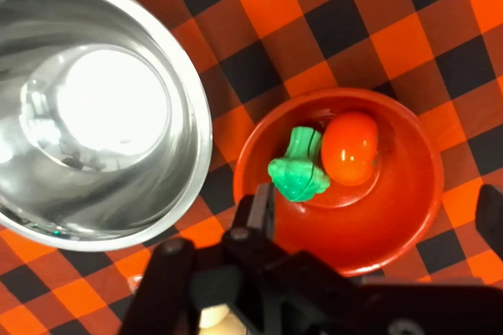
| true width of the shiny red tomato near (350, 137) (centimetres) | 4.3 |
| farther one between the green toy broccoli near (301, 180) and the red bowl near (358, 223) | red bowl |
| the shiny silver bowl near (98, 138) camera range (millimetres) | 316 |
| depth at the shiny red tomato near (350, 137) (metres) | 0.281 |
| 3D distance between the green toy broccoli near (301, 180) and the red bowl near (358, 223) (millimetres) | 88 |
